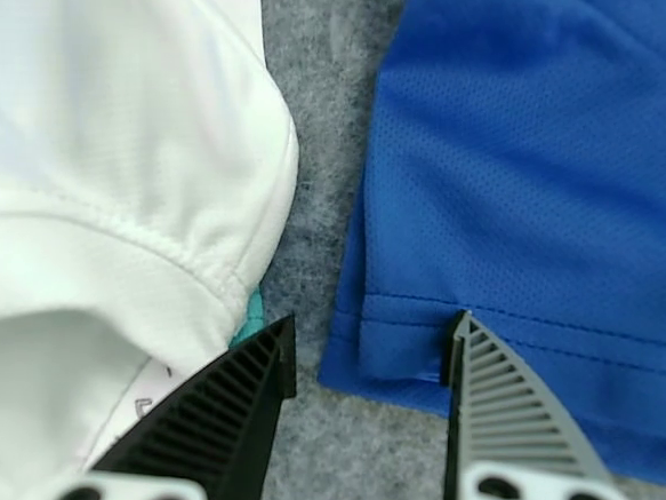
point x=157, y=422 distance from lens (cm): 9.1
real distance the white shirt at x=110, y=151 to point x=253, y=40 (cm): 4.6
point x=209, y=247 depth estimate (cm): 12.7
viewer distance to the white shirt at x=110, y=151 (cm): 11.6
